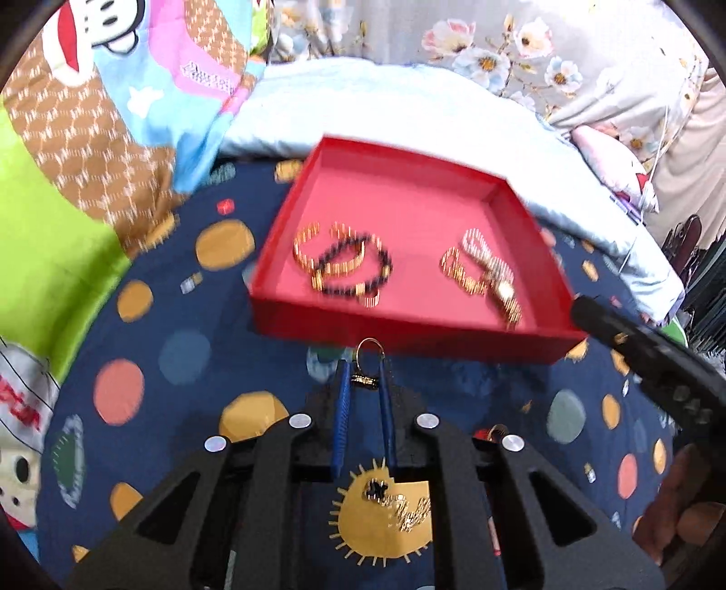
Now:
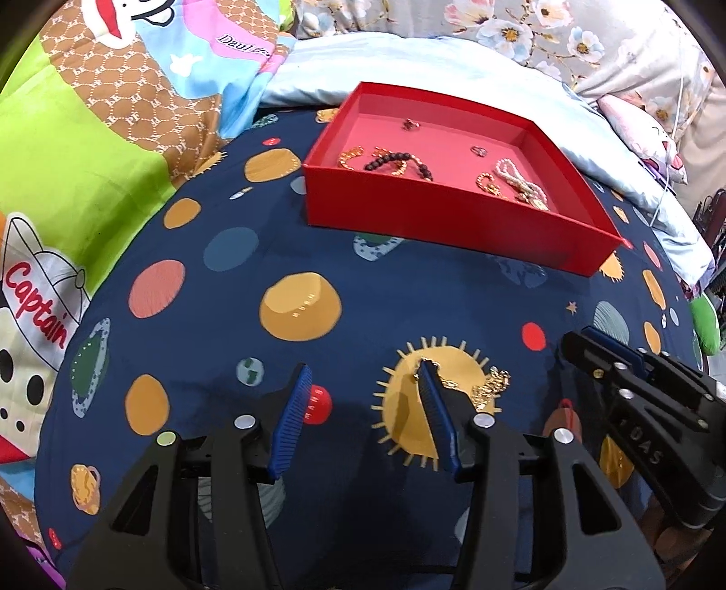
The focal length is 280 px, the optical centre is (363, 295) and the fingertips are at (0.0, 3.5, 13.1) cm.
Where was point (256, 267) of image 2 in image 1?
[209, 385]
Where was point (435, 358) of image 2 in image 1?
[383, 478]
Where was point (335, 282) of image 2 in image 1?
[287, 404]
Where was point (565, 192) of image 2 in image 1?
[533, 267]
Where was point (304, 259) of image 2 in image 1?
[256, 376]
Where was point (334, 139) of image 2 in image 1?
[287, 223]
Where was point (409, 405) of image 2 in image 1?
[361, 518]
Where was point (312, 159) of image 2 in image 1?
[261, 269]
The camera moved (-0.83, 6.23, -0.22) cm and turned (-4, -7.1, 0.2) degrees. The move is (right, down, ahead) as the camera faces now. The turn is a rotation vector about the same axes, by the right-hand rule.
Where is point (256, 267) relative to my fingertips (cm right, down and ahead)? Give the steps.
In image 1: (209, 385)
Lens distortion: too large to triangulate
Estimated depth ≈ 16.8 cm
Right of the camera ≈ -6.8 cm
Down from the camera ≈ -1.7 cm
Offset = (right, down, depth) − fingertips = (-6.8, -1.7, 16.8) − (0.0, 3.5, 13.1) = (-6.8, -5.2, 3.7) cm
Between the fingers? no
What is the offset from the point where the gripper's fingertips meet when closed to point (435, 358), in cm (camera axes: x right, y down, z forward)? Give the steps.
In image 1: (383, 478)
Lens distortion: too large to triangulate
Estimated depth ≈ 14.3 cm
Right of the camera ≈ 3.8 cm
Down from the camera ≈ 3.4 cm
Offset = (right, down, depth) − fingertips = (3.8, 3.4, 14.3) − (0.0, 3.5, 13.1) = (3.8, -0.1, 1.2) cm
Between the fingers? maybe
